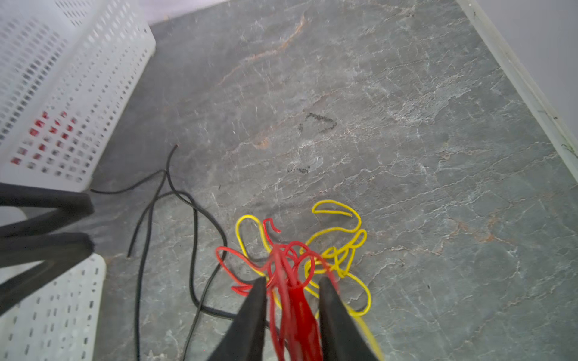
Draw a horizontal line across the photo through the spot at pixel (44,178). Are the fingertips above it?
No.
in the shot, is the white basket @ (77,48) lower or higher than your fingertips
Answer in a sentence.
The white basket @ (77,48) is higher in the shot.
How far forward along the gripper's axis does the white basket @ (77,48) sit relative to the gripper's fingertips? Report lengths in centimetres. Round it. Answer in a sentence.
Projected onto the approach axis, the distance from the fingertips to the white basket @ (77,48) comes to 21 centimetres.
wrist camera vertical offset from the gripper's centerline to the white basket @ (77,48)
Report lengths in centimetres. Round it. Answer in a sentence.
The up/down offset of the white basket @ (77,48) from the tool axis, in the end effector's frame, is 10 centimetres up.
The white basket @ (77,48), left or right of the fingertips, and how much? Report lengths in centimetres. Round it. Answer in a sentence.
The side offset from the fingertips to the white basket @ (77,48) works out to 25 centimetres to the left.
